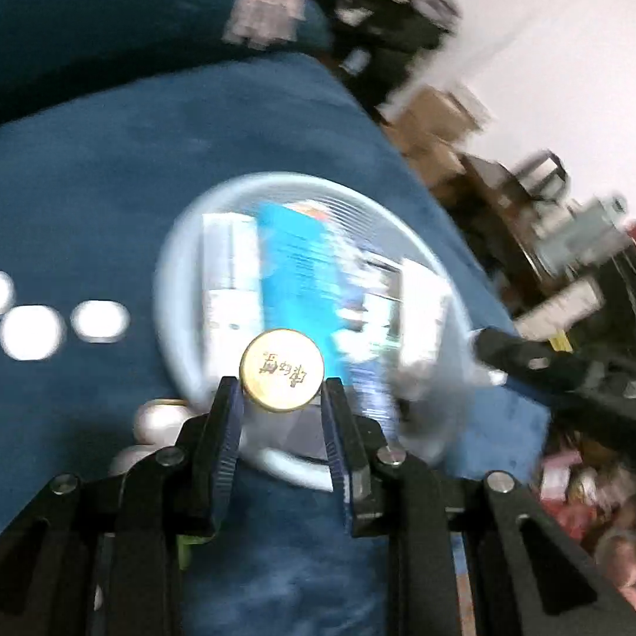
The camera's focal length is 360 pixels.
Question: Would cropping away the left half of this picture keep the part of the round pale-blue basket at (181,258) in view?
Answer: no

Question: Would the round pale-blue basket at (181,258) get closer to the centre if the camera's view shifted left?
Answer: yes

